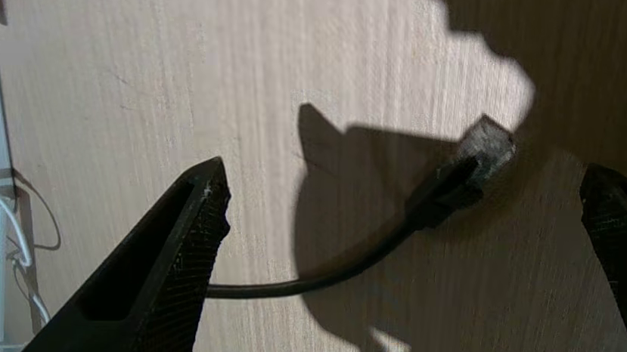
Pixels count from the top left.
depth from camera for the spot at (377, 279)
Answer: Roughly 19 centimetres from the viewpoint.
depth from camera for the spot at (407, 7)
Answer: Roughly 14 centimetres from the viewpoint.
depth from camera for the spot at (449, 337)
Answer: Roughly 17 centimetres from the viewpoint.
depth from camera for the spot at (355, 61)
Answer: Roughly 16 centimetres from the viewpoint.
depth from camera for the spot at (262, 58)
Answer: Roughly 18 centimetres from the viewpoint.
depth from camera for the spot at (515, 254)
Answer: Roughly 14 centimetres from the viewpoint.
